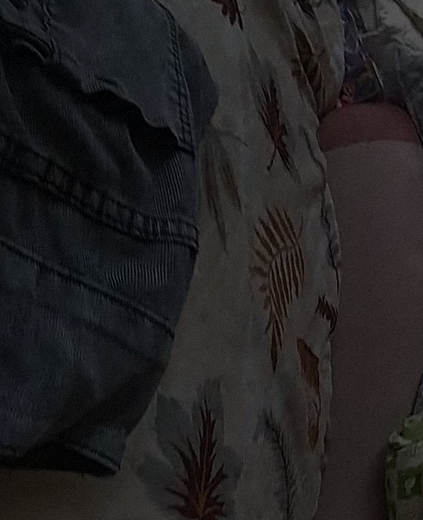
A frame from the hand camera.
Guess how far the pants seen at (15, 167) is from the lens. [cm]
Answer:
In this image, the depth of the pants seen at (15, 167) is roughly 14.8cm.
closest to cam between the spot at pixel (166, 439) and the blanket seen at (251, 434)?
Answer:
Of the two, the spot at pixel (166, 439) and the blanket seen at (251, 434), the one nearest the camera is the spot at pixel (166, 439).
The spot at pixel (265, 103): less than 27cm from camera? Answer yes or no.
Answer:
no
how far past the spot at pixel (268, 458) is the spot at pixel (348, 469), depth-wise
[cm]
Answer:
Measured from the camera, the spot at pixel (348, 469) sits behind the spot at pixel (268, 458) by 19.4cm.
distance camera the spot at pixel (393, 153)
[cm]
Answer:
Along the camera's viewing axis, the spot at pixel (393, 153) is 73.1cm out.
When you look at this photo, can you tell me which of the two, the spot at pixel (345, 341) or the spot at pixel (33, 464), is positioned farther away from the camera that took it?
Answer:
Of the spot at pixel (345, 341) and the spot at pixel (33, 464), the camera is farther from the spot at pixel (345, 341).
